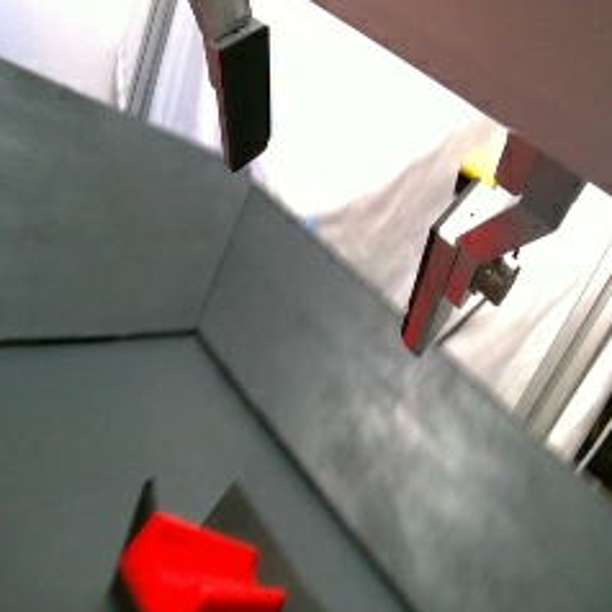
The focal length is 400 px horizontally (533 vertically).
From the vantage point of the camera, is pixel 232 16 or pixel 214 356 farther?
pixel 214 356

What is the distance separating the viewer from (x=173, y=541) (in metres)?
0.191

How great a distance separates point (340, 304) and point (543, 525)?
0.951 ft

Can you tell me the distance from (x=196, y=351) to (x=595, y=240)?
510 millimetres

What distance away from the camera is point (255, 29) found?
120mm

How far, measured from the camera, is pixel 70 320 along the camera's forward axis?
0.404 metres

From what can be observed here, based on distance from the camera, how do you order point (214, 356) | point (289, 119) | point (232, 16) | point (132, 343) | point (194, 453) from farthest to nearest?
point (289, 119) > point (214, 356) > point (132, 343) > point (194, 453) > point (232, 16)

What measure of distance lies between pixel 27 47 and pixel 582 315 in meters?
1.039

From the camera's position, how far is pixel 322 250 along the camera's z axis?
583mm

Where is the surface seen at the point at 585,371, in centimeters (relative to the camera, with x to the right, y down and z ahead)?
(32.4, 5.7, 47.0)

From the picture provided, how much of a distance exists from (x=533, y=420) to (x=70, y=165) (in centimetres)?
57.7

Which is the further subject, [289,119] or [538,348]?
[289,119]

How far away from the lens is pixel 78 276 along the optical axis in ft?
1.362

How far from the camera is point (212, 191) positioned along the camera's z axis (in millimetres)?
586

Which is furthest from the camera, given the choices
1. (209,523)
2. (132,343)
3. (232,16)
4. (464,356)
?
(464,356)

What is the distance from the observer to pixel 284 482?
0.429 meters

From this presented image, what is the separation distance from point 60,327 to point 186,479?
175 millimetres

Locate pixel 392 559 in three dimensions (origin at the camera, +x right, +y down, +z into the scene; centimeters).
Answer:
(8.6, 19.0, 40.1)

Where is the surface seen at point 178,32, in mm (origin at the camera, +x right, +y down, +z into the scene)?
(-289, -466, 903)

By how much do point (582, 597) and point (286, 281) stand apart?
41.1 cm

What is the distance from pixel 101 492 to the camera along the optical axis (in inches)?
12.16

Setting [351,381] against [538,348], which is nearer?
[351,381]

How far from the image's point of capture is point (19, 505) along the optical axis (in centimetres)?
26.9
